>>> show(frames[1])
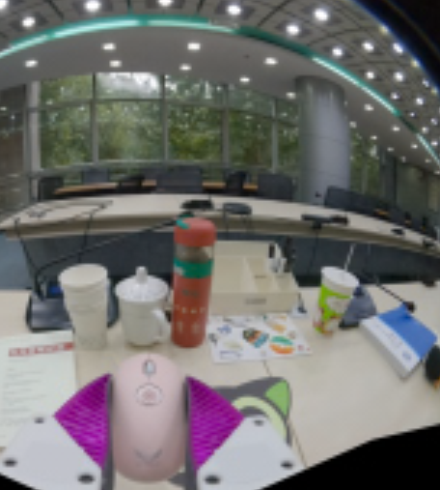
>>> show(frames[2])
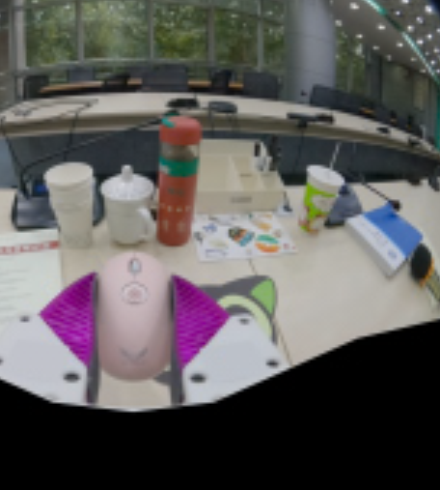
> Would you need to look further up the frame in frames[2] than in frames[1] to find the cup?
Yes
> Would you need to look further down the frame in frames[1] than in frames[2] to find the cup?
Yes
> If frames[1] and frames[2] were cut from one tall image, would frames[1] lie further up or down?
Up
